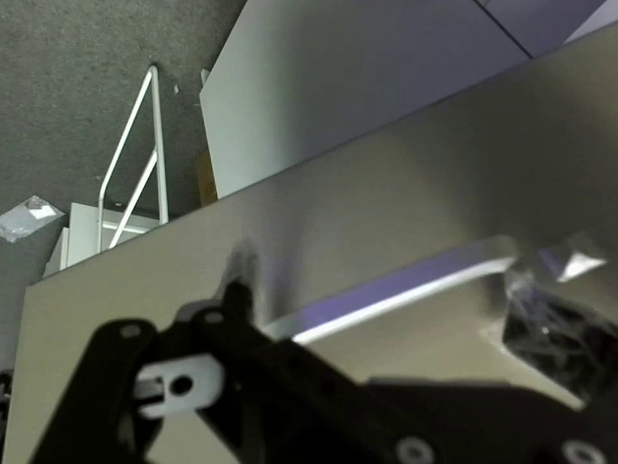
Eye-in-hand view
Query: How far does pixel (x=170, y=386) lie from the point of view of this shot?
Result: 107 mm
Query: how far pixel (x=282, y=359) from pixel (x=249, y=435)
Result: 21 mm
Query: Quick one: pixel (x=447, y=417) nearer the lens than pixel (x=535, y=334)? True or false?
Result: True
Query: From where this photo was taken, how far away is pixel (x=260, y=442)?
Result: 98 mm
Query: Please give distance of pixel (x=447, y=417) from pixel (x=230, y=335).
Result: 48 mm
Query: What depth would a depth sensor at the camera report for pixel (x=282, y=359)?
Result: 91 mm
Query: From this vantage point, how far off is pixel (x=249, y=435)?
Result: 98 mm
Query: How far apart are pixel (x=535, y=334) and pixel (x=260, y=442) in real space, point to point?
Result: 92 mm
